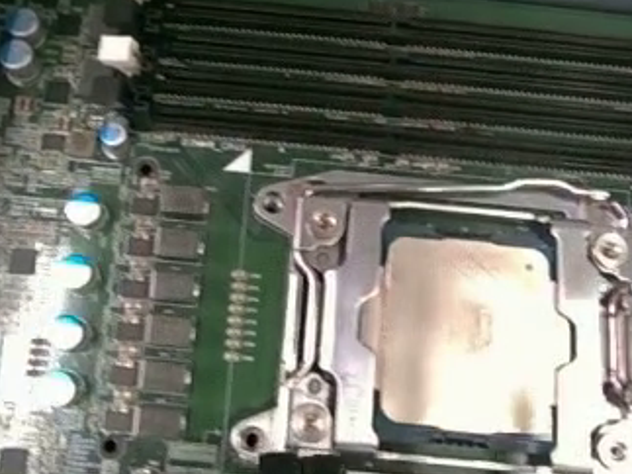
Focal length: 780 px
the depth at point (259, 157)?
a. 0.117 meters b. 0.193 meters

b

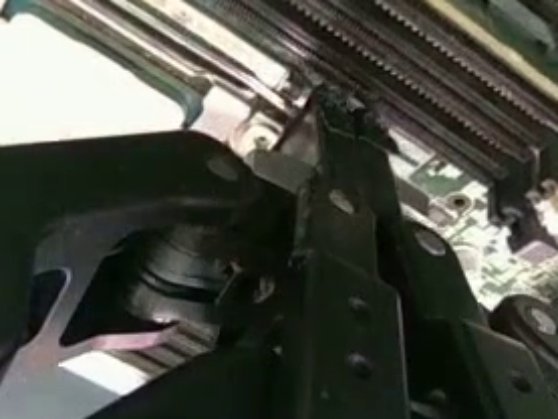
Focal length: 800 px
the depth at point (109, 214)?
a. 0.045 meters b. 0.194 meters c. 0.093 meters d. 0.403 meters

c

